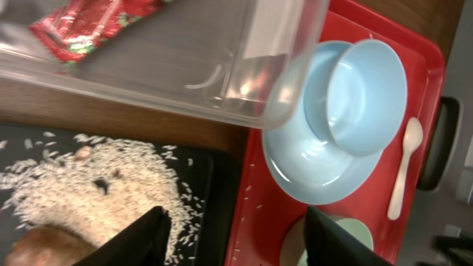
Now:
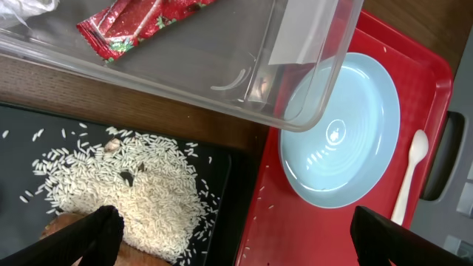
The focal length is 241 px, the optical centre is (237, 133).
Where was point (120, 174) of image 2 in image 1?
[95, 182]
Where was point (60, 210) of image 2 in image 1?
[32, 224]
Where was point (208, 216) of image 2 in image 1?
[193, 219]
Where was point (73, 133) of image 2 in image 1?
[39, 142]
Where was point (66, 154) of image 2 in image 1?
[34, 164]
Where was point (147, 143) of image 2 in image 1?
[121, 149]
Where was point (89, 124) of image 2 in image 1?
[56, 132]
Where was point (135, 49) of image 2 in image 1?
[98, 51]
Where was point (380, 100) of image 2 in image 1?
[368, 90]
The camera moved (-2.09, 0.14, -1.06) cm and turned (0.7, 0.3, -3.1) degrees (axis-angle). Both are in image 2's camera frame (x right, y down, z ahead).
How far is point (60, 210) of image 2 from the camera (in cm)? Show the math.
Match in image 1: (32, 224)
Lens distortion: small
With the camera's turn undone = (32, 224) rotated by (-0.7, -0.3, 3.1) degrees = (24, 216)
Disparity in x = 24 - 60 = -36 px
Pixels from centre = 24 - 237 = -213 px
Depth = (focal length * move right - pixels from centre * move ahead) / disparity = (241 * (-2.09) - (-213) * (-1.06)) / (-36) = (-503.69 - 225.78) / (-36) = -729.47 / (-36) = 20.3 cm
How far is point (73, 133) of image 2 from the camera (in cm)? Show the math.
Match in image 1: (39, 142)
Lens distortion: small
With the camera's turn undone = (39, 142) rotated by (-0.7, -0.3, 3.1) degrees = (37, 134)
Disparity in x = 37 - 73 = -36 px
Pixels from centre = 37 - 237 = -200 px
Depth = (focal length * move right - pixels from centre * move ahead) / disparity = (241 * (-2.09) - (-200) * (-1.06)) / (-36) = (-503.69 - 212) / (-36) = -715.69 / (-36) = 19.9 cm
